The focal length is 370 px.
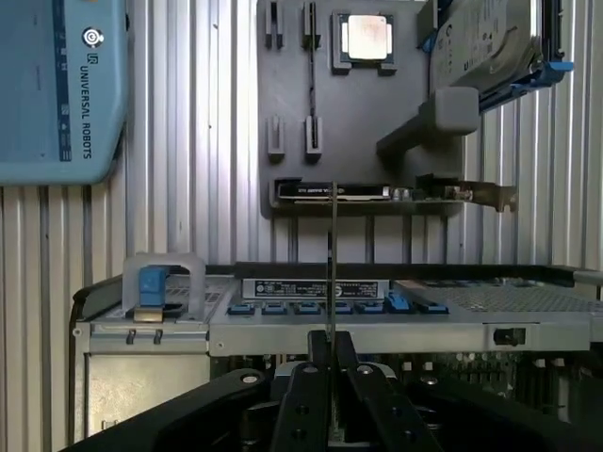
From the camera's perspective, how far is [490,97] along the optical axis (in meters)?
0.28

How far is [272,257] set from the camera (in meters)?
0.38

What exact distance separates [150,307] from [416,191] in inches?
8.84

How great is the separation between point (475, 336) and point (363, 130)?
226 mm

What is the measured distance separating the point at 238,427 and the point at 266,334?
0.11 metres

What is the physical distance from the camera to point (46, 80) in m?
0.32

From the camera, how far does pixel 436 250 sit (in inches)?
15.41

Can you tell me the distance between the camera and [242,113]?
37.0 cm

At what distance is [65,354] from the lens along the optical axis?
360mm

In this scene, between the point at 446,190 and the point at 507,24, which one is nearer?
the point at 507,24

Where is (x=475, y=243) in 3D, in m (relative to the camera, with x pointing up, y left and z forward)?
(-0.014, -0.187, 0.395)

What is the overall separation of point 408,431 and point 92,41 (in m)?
0.37

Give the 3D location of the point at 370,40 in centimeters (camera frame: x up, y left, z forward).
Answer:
(18.2, -6.7, 35.4)

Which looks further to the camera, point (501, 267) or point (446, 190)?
point (501, 267)

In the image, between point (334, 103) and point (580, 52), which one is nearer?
point (334, 103)

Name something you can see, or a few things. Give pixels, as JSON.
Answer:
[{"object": "ram", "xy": [336, 272]}]

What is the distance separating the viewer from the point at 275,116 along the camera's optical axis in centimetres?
34.8

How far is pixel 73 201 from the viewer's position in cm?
35.8
